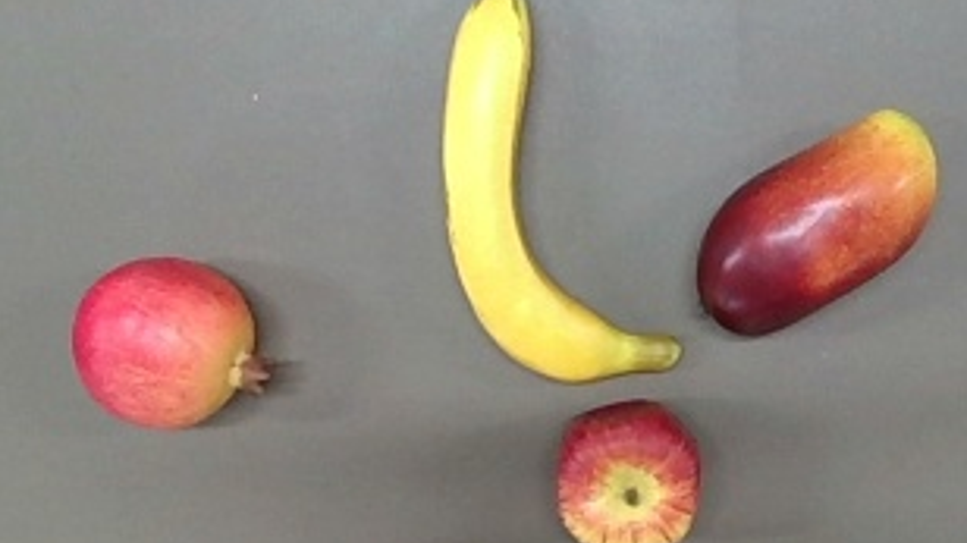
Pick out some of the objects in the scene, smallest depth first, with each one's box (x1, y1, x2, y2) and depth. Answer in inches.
- red mango: [697, 110, 939, 336], 20.1 in
- red apple: [72, 257, 270, 430], 20.5 in

